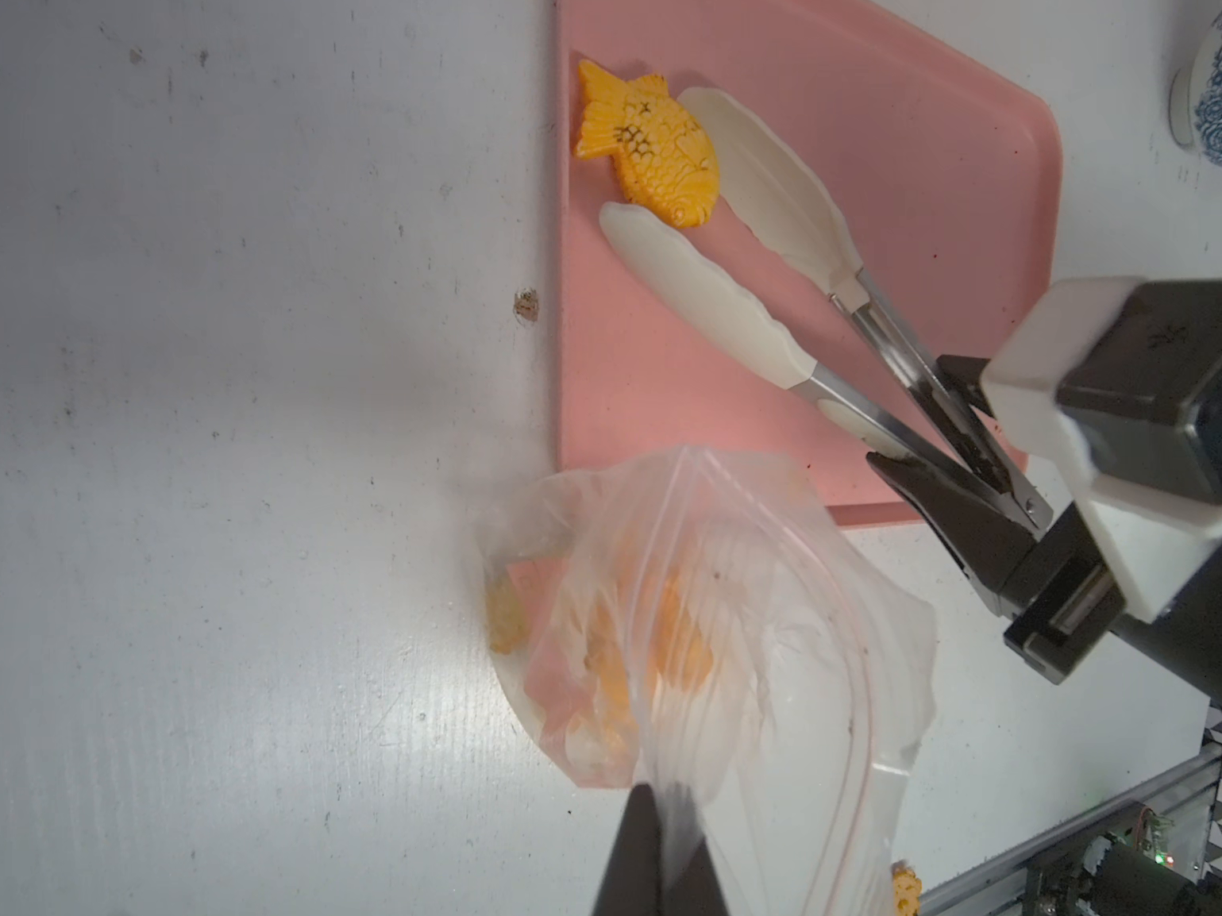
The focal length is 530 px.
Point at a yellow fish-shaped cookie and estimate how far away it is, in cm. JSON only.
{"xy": [638, 128], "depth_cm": 20.2}
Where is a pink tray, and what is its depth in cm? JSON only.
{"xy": [930, 144], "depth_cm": 28.4}
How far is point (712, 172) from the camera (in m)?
0.215
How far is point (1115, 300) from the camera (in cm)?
11.7
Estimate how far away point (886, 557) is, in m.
0.313
